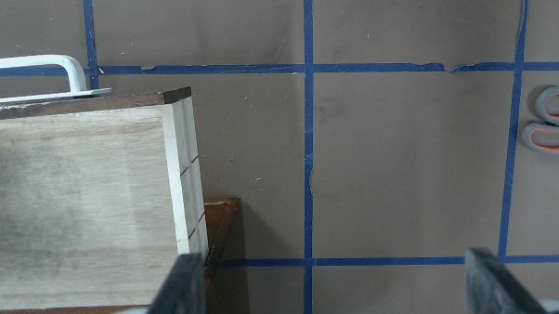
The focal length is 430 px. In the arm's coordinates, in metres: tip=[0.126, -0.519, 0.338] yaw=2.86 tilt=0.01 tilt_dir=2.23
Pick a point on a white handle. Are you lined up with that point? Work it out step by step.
White handle: pixel (75, 71)
Going straight down, the gripper lands at: (309, 122)
Offset right in the picture ≈ -0.183 m
Offset up in the picture ≈ 0.069 m
Picture right, in the arm's axes = (cos(yaw), sin(yaw)) = (cos(2.86), sin(2.86)) = (-0.961, 0.278)
Picture up, in the arm's axes = (-sin(yaw), cos(yaw)) = (-0.278, -0.961)
Move = offset right · picture right + offset up · picture up = -0.183 · (-0.961, 0.278) + 0.069 · (-0.278, -0.961) = (0.157, -0.117) m
Goal = tip + move = (0.126, -0.519) + (0.157, -0.117) = (0.283, -0.636) m
Length of the move = √(0.157² + (-0.117)²) = 0.196 m
Lined up (within 0.02 m)? 0.196 ≥ 0.02, so no
